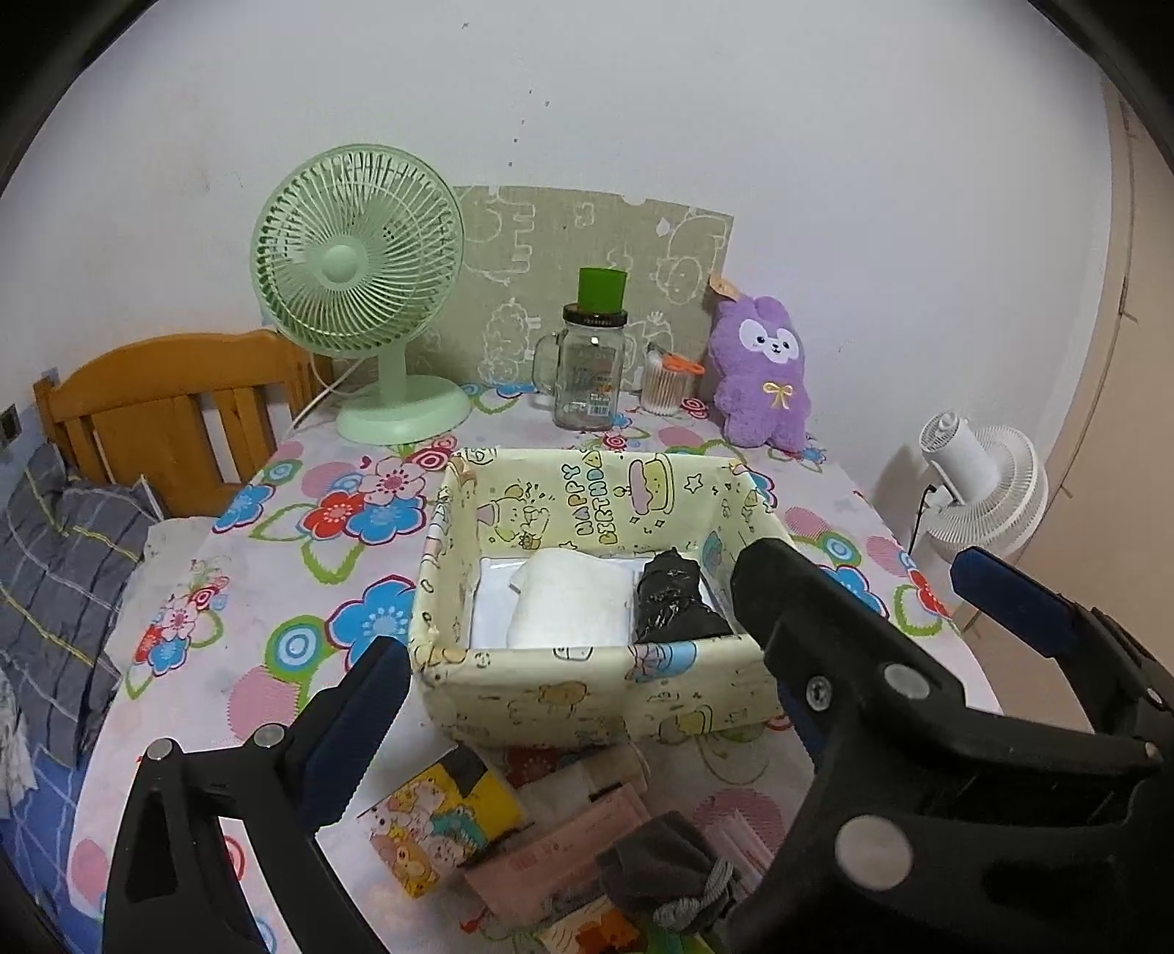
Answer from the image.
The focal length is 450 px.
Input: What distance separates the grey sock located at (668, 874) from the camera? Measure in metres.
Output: 0.131
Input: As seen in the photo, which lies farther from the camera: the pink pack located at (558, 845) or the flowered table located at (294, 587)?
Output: flowered table
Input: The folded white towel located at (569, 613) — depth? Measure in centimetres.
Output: 26.2
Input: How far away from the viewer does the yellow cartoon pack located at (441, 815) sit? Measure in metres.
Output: 0.156
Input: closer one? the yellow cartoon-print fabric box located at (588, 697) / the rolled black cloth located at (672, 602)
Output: yellow cartoon-print fabric box
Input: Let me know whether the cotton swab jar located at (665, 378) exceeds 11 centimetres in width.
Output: no
